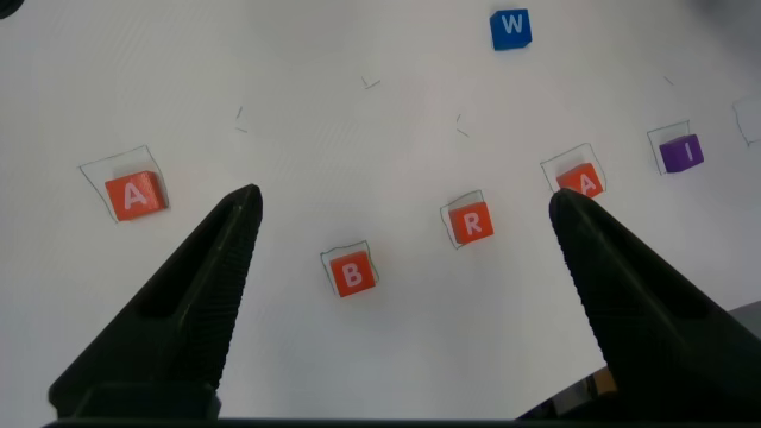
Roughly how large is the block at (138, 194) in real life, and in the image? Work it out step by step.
Actual size ≈ 3.3 cm
Endpoints: (112, 202), (159, 188)
Apparent size = √((159 − 112)² + (202 − 188)²) = 49 px
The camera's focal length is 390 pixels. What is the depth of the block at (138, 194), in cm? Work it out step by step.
Depth = focal length × actual size / apparent size = 390 × 3.3 / 49 = 26.3 cm
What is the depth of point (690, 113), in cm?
38.6
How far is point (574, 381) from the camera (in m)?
0.360
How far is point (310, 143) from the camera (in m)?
0.314
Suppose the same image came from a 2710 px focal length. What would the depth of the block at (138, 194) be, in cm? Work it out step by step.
Depth = focal length × actual size / apparent size = 2710 × 3.3 / 49 = 182.5 cm
